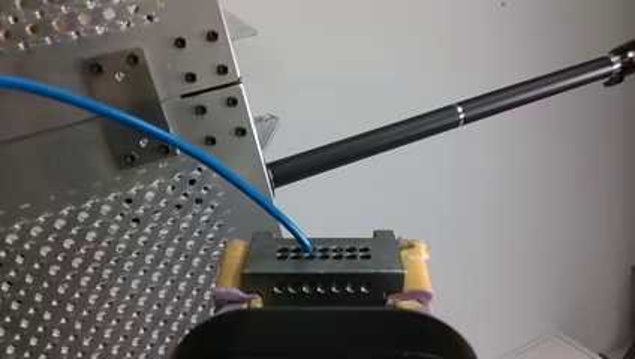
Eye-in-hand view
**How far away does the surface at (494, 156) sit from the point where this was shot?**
It's roughly 54.6 inches from the lens.

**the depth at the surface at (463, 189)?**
54.1 inches, roughly.

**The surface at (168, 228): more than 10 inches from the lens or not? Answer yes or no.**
Yes

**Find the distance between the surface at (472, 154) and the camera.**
About 53.5 inches from the camera.

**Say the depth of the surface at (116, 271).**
The depth is 17.1 inches.

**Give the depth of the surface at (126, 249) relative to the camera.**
Depth: 17.1 inches.

